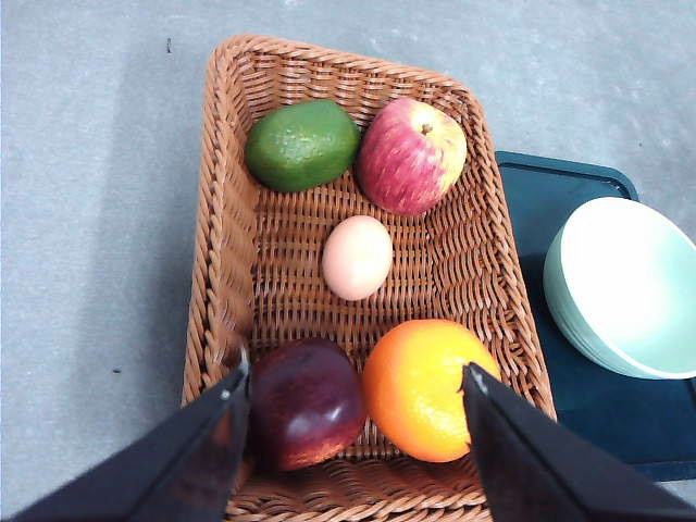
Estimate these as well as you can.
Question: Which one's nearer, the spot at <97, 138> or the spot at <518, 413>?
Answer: the spot at <518, 413>

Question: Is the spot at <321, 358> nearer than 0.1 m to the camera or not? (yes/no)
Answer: no

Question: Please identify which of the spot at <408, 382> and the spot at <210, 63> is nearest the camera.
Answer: the spot at <408, 382>

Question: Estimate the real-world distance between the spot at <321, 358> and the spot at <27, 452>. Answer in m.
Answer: ~0.156 m

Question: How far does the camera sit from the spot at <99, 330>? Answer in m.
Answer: ~0.285 m

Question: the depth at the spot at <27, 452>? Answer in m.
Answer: ~0.250 m

